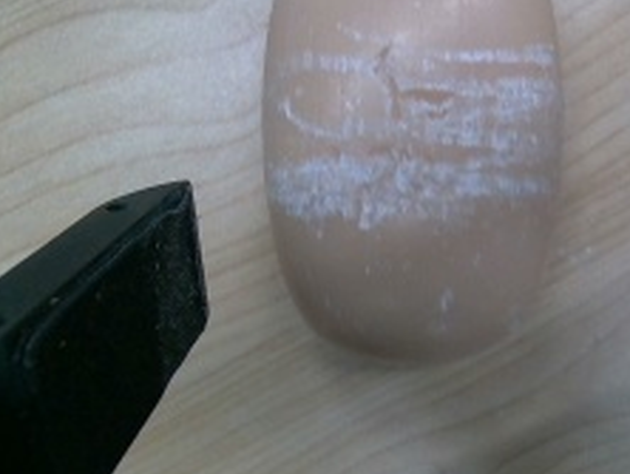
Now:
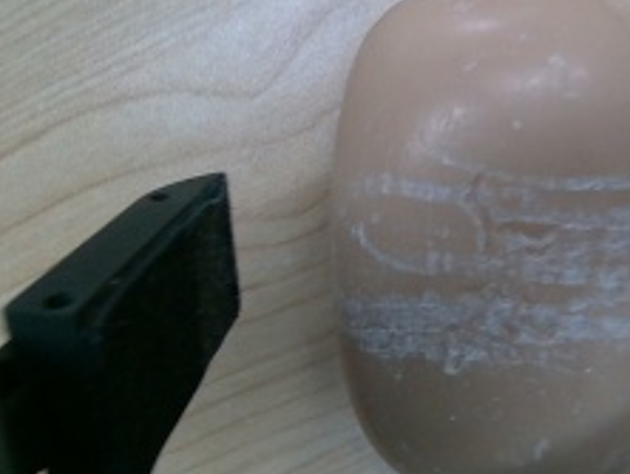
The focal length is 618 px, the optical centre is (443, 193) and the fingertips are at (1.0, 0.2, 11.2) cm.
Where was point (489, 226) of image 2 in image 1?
[396, 93]
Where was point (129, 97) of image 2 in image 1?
[86, 12]
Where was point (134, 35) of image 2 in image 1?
out of view
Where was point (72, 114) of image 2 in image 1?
[34, 28]
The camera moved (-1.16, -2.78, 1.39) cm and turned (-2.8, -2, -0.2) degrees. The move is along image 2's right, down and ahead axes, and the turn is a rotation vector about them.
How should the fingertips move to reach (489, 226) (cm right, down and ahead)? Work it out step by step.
Match in image 1: (396, 93)
Lens distortion: small
Corrected for the turn = (396, 93) rotated by (2.8, 2, 0.2) degrees = (418, 62)
Shift in y = 62 - 226 = -164 px
Pixels from centre = 62 - 193 = -131 px
Depth = (focal length * move down - pixels from centre * move ahead) / shift = (618 * (-2.78) - (-131) * 1.39) / (-164) = (-1718.04 - (-182.09)) / (-164) = -1535.95 / (-164) = 9.4 cm
Right of the camera = (x - centre x) * depth / focal length = (489 - 443) * 9.4 / 618 = 0.7 cm
Down from the camera = (y - centre y) * depth / focal length = (226 - 193) * 9.4 / 618 = 0.5 cm
From the fingertips = (right, down, depth) - fingertips = (0.7, 0.5, 9.4) - (1.0, 0.2, 11.2) = (-0.3, 0.3, -1.8) cm
Is that point where the fingertips would close? yes
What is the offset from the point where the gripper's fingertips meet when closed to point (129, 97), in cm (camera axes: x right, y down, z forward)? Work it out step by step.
Match in image 1: (86, 12)
Lens distortion: small
Corrected for the turn = (86, 12) rotated by (2.8, 2, 0.2) degrees = (110, -19)
Shift in y = -19 - 97 = -116 px
Pixels from centre = -19 - 193 = -212 px
Depth = (focal length * move down - pixels from centre * move ahead) / shift = (618 * (-2.78) - (-212) * 1.39) / (-116) = (-1718.04 - (-294.68)) / (-116) = -1423.36 / (-116) = 12.3 cm
Right of the camera = (x - centre x) * depth / focal length = (129 - 443) * 12.3 / 618 = -6.2 cm
Down from the camera = (y - centre y) * depth / focal length = (97 - 193) * 12.3 / 618 = -1.9 cm
From the fingertips = (right, down, depth) - fingertips = (-6.2, -1.9, 12.3) - (1.0, 0.2, 11.2) = (-7.2, -2.1, 1.1) cm
Is that point where the fingertips would close? no
